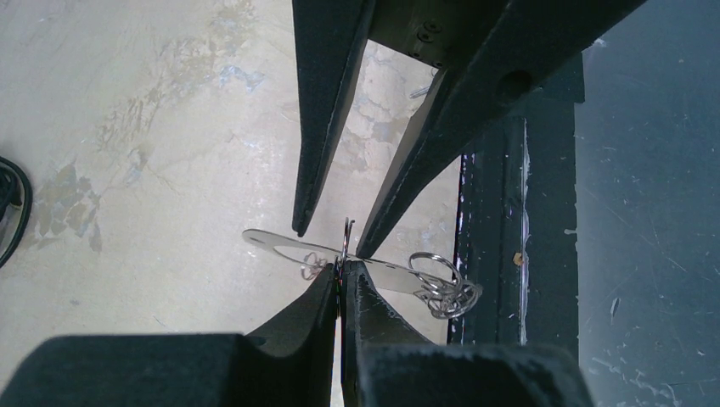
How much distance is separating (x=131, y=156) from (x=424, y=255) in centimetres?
34.3

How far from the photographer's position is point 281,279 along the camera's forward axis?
14.07 inches

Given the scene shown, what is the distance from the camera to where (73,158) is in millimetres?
413

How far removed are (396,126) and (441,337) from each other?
22.1cm

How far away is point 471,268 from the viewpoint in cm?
34.8

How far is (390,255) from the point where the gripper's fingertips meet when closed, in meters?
0.214

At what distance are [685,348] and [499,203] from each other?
0.197 m

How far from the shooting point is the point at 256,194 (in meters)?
0.386

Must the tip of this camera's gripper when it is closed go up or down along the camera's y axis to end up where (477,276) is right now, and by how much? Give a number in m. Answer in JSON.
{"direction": "down", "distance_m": 0.042}

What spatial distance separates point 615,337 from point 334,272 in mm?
311

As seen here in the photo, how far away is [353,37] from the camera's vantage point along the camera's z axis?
0.086 m

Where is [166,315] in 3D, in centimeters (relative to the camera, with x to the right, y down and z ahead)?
(-19.5, 10.7, 35.4)

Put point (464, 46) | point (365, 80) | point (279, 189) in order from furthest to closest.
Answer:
point (365, 80)
point (279, 189)
point (464, 46)

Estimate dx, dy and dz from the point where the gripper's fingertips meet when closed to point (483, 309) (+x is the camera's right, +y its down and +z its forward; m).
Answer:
(0.117, 0.070, 0.187)

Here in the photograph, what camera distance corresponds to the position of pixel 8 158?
41.8 cm

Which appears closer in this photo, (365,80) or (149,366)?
(149,366)

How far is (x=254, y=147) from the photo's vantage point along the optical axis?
40.3 cm

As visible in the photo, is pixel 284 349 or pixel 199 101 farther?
pixel 199 101

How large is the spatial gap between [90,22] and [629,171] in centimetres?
66.8

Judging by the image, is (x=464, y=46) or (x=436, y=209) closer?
(x=464, y=46)

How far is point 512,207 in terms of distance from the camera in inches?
14.20

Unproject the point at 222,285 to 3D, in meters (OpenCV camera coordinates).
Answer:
(-0.142, 0.078, 0.360)

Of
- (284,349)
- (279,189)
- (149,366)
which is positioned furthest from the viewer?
(279,189)

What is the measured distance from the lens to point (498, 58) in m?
0.081

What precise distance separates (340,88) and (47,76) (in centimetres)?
54.4

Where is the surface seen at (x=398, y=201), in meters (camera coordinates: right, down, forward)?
(0.010, -0.002, 0.115)

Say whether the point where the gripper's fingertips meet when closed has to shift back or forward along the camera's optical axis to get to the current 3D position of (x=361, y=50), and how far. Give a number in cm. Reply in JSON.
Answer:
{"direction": "back", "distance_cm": 5.0}
